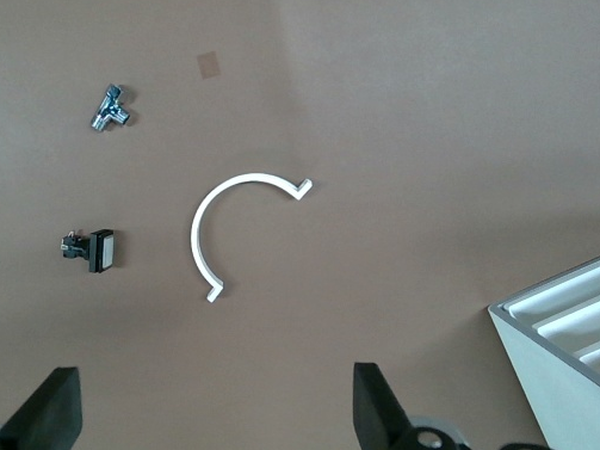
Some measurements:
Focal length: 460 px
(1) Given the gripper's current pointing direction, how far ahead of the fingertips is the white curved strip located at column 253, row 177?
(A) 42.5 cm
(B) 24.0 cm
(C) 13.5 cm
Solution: A
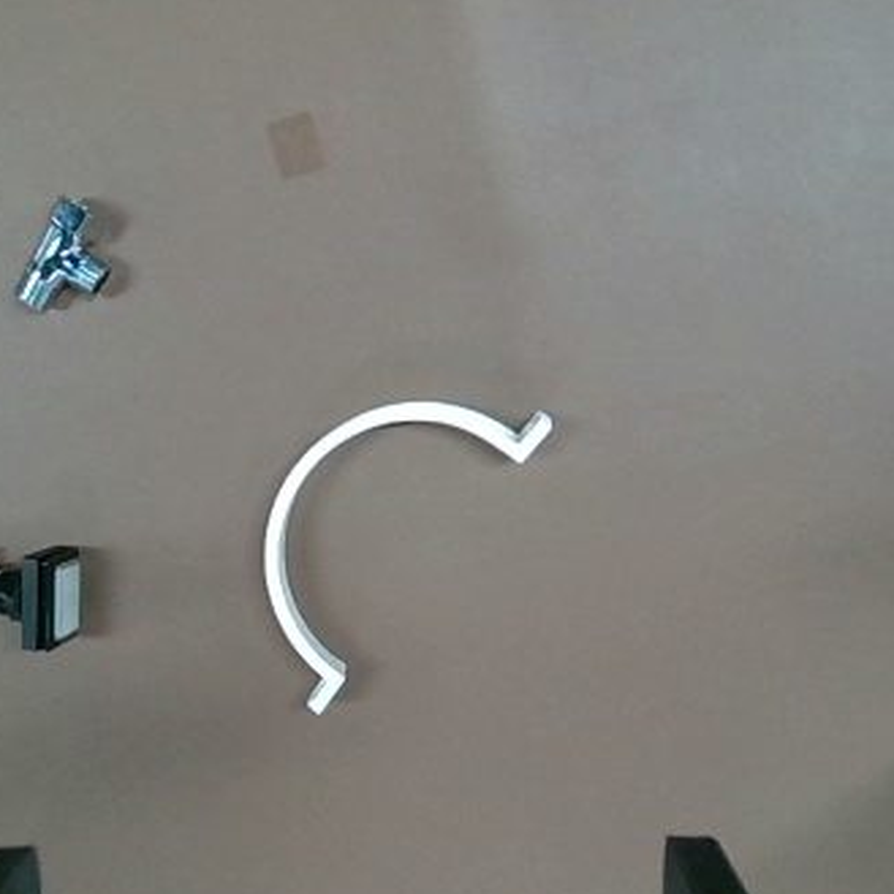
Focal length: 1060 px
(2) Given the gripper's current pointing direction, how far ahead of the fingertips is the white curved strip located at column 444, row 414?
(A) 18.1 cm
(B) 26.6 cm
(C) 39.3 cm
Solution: C
